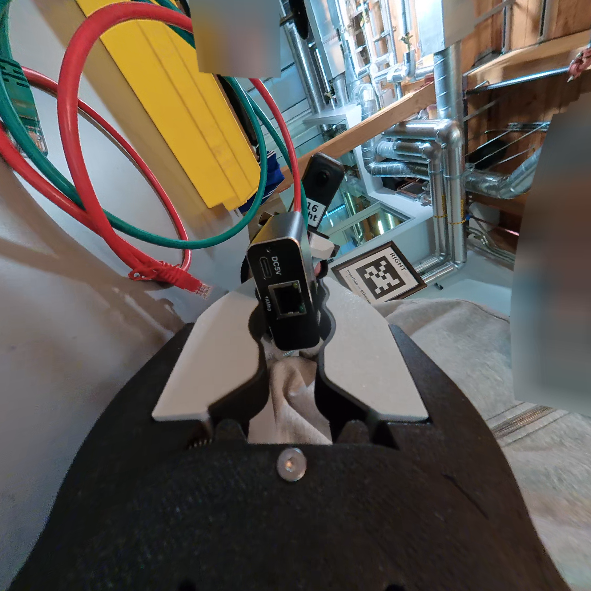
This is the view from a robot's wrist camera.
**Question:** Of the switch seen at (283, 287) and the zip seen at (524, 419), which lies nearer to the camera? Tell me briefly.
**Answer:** The switch is closer to the camera.

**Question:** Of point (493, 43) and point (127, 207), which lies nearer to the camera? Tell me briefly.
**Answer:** Point (127, 207) is closer to the camera.

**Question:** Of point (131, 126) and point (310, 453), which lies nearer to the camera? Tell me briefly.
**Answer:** Point (310, 453) is closer to the camera.

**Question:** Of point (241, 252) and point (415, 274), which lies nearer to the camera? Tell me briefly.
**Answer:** Point (241, 252) is closer to the camera.

